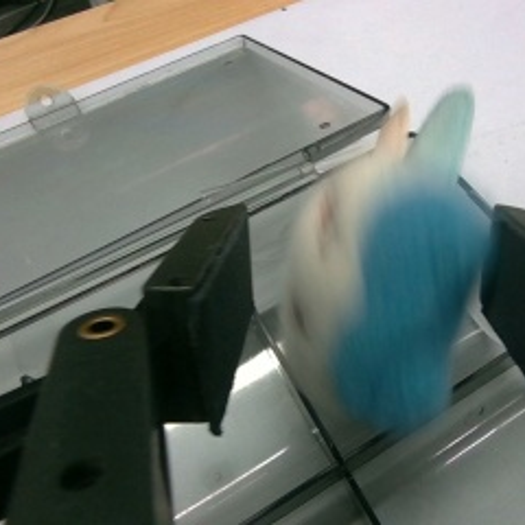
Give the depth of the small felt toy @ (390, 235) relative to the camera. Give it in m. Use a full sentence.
The camera is separated from the small felt toy @ (390, 235) by 0.103 m.
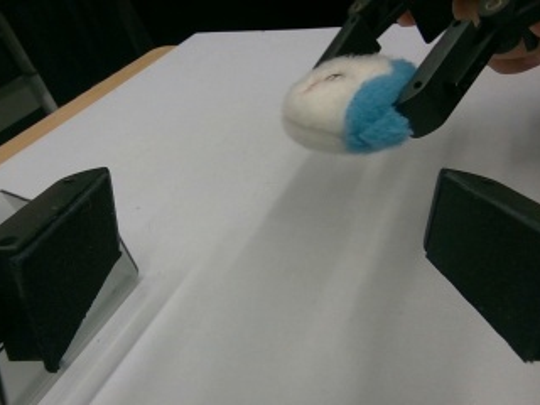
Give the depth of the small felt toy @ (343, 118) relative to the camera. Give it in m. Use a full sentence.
The camera is separated from the small felt toy @ (343, 118) by 0.135 m.
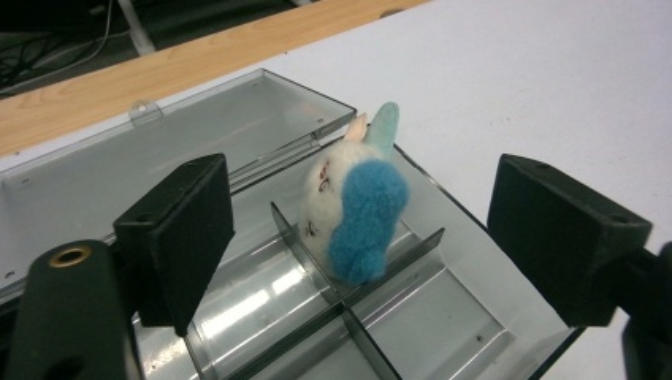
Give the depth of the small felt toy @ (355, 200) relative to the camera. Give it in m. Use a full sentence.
The camera is separated from the small felt toy @ (355, 200) by 0.141 m.
